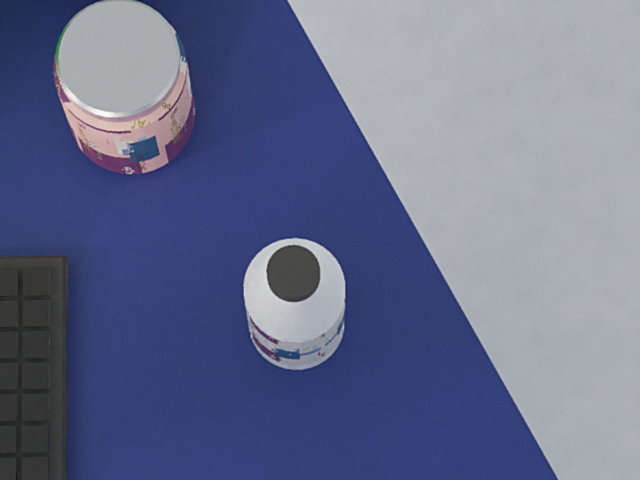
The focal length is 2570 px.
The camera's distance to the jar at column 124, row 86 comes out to 4.8 feet.
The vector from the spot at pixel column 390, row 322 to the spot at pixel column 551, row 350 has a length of 2.2 feet.
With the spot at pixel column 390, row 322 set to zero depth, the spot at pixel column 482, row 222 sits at 2.3 feet.
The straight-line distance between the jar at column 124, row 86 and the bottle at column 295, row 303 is 0.5 feet.
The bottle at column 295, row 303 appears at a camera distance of 4.7 feet.
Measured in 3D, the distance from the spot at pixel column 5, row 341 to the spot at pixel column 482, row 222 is 2.6 feet.
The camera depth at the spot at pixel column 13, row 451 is 5.0 feet.
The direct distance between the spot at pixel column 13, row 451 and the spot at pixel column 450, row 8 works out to 2.9 feet.
